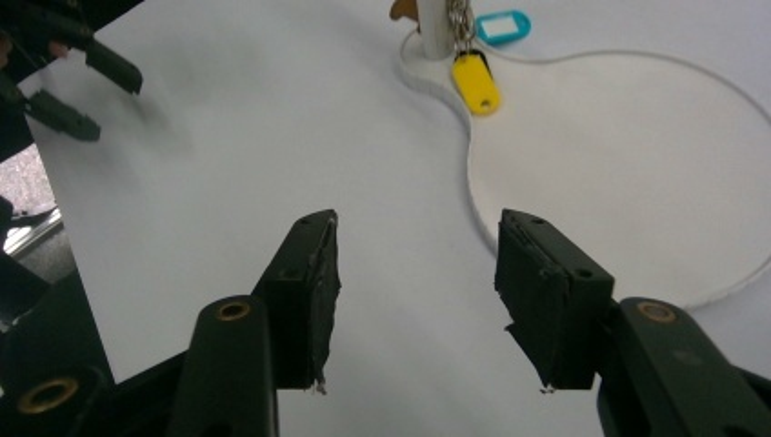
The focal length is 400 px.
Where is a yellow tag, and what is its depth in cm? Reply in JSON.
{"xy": [475, 84], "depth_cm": 26.6}
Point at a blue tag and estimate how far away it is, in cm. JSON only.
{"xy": [502, 26], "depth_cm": 29.2}
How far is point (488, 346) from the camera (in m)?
0.219
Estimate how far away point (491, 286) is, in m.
0.231
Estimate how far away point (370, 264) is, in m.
0.253
